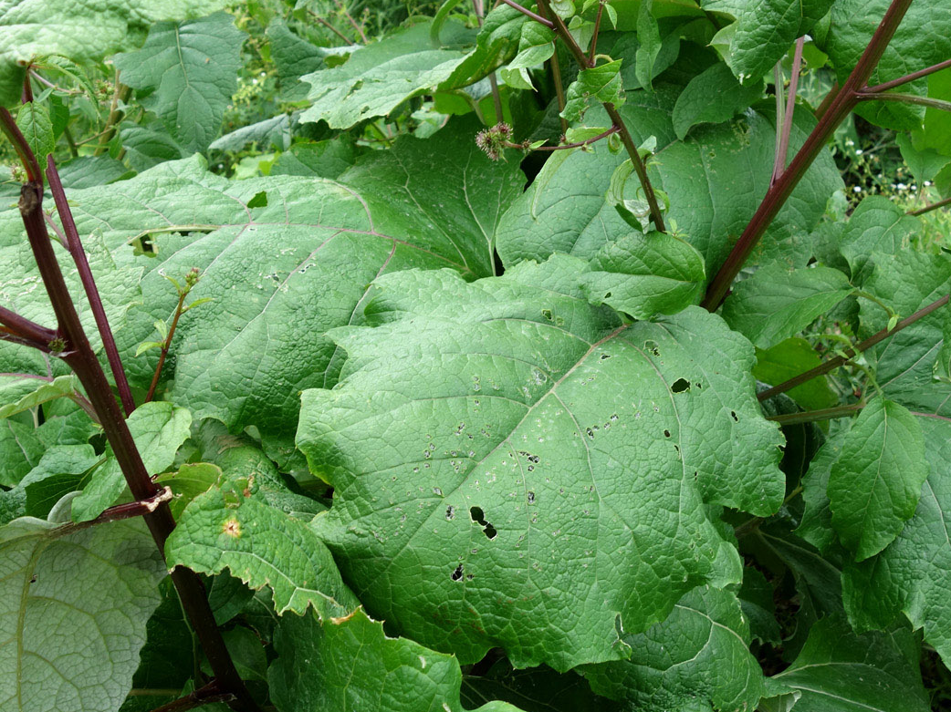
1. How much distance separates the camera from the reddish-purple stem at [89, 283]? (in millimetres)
Approx. 618 millimeters.
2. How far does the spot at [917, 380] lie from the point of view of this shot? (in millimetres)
Approx. 866 millimeters.
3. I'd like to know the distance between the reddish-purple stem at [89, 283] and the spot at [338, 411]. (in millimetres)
Approx. 139 millimeters.
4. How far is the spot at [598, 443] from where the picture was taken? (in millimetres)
Approx. 696 millimeters.
